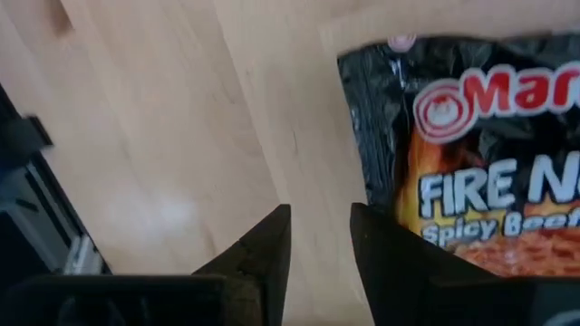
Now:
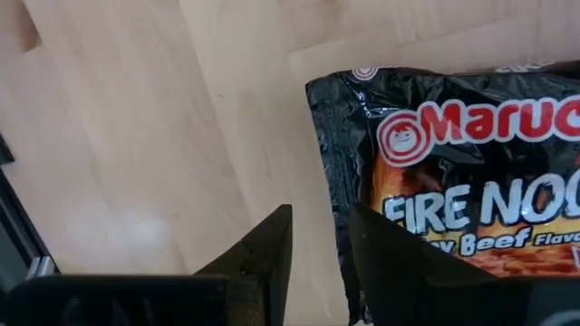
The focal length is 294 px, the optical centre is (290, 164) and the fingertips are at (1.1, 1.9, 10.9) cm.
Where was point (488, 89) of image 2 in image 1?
[544, 53]
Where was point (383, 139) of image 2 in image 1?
[420, 114]
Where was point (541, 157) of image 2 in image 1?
out of view
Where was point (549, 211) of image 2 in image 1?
out of view
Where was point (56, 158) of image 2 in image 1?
[89, 141]
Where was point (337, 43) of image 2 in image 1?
[373, 11]
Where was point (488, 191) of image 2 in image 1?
[539, 165]
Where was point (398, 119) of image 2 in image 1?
[437, 91]
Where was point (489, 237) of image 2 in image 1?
[538, 216]
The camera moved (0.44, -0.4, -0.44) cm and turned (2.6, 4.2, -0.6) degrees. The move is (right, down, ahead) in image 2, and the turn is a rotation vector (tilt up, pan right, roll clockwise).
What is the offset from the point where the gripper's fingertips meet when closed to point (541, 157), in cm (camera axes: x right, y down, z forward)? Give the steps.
In image 1: out of view, so can't triangulate
Depth ≈ 10.2 cm
Right of the camera = (x − centre x) × depth ÷ focal length = (541 − 290) × 10.2 ÷ 294 = 8.7 cm
Down from the camera = (y − centre y) × depth ÷ focal length = (157 − 164) × 10.2 ÷ 294 = -0.2 cm
Offset = (right, down, depth) − fingertips = (8.7, -0.2, 10.2) − (1.1, 1.9, 10.9) = (7.6, -2.1, -0.7) cm
Between the fingers? no
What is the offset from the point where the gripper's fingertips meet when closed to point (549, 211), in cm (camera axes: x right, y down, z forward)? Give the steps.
In image 1: out of view, so can't triangulate
Depth ≈ 10.5 cm
Right of the camera ≈ 9.4 cm
Down from the camera ≈ 1.7 cm
Offset = (right, down, depth) − fingertips = (9.4, 1.7, 10.5) − (1.1, 1.9, 10.9) = (8.3, -0.2, -0.4) cm
Between the fingers? no
